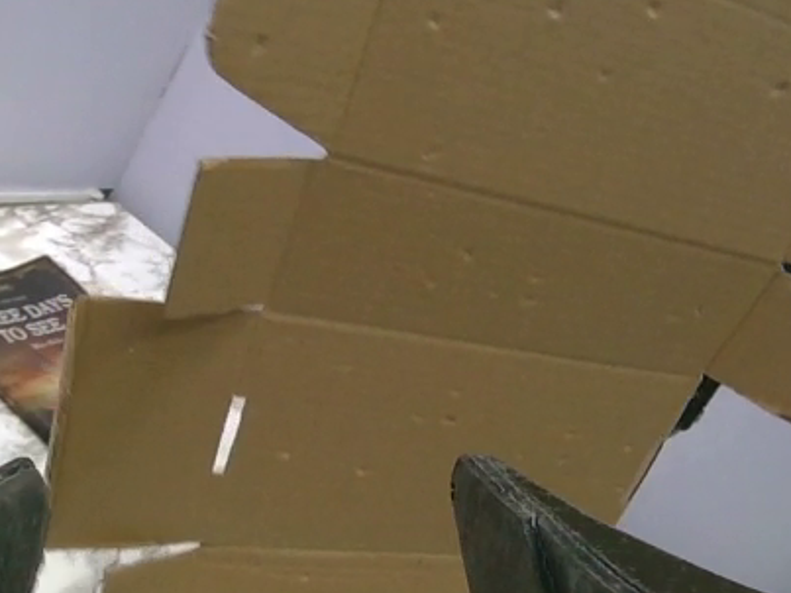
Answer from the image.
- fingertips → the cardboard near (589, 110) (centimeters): 13.6
